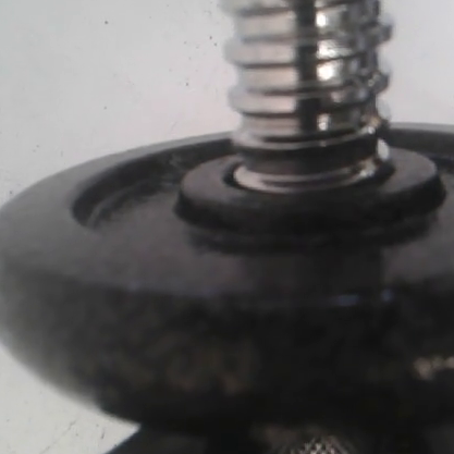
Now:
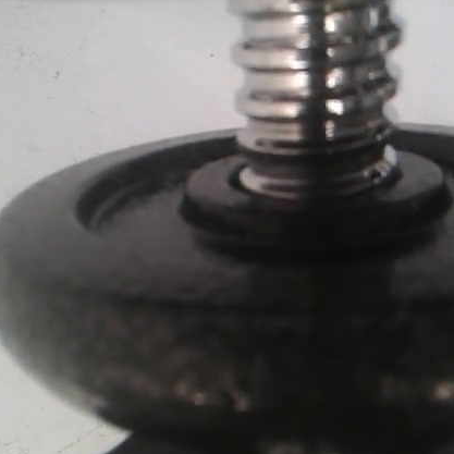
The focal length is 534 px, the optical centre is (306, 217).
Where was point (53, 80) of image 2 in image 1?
out of view
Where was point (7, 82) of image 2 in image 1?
out of view
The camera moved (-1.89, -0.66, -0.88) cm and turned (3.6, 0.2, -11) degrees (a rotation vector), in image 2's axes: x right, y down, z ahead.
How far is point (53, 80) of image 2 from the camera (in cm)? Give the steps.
Match in image 1: out of view, so can't triangulate
Depth by eye ≈ 15.8 cm
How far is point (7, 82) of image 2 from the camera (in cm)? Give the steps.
Match in image 1: out of view, so can't triangulate
Depth by eye ≈ 15.3 cm
